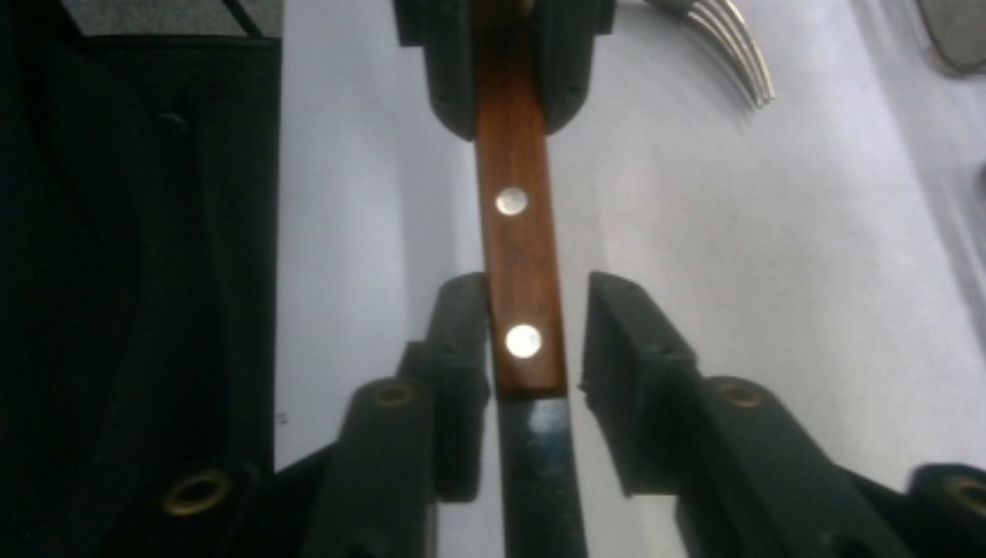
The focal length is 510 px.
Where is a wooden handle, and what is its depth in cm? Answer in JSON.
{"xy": [512, 149], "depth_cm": 10.0}
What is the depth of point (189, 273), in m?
0.181
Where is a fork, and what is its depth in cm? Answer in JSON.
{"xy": [745, 54], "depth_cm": 18.2}
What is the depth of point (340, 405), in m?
0.138
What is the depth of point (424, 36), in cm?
9.2
